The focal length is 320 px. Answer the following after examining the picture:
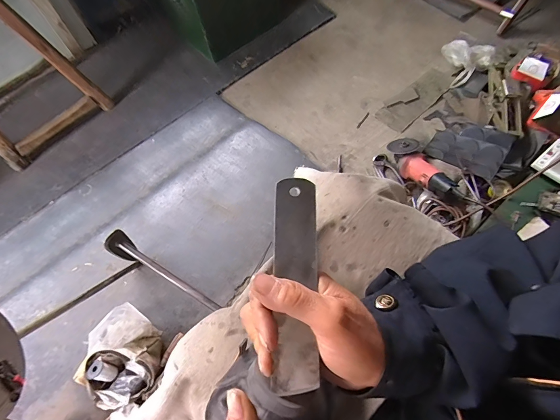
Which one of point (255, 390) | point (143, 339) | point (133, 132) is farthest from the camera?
point (133, 132)

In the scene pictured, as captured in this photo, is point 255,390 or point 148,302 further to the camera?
point 148,302

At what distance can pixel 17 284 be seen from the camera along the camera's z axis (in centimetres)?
86.6

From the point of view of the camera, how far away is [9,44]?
1088mm

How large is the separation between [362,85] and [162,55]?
2.406ft

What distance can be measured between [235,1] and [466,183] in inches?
34.53

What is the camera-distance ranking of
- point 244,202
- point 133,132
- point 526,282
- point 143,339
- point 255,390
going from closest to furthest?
point 255,390 < point 526,282 < point 143,339 < point 244,202 < point 133,132

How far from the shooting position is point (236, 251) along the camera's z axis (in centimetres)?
88.1

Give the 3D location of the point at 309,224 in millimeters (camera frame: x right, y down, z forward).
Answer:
(25, 12, 260)

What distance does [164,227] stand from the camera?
36.49 inches

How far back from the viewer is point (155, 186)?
989 millimetres

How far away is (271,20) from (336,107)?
0.45m

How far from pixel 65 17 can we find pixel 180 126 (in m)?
0.54

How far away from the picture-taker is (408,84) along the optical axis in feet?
3.29

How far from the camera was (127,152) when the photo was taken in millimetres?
1026

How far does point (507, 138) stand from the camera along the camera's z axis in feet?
2.45

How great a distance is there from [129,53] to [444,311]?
1281mm

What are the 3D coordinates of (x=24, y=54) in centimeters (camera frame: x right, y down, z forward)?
(-85.8, -52.2, 112.4)

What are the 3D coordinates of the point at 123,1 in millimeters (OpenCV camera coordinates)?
(-561, -749, 1186)

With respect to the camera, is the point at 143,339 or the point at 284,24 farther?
the point at 284,24

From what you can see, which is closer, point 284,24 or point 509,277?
point 509,277

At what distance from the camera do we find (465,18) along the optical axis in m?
0.92

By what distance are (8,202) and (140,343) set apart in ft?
2.02
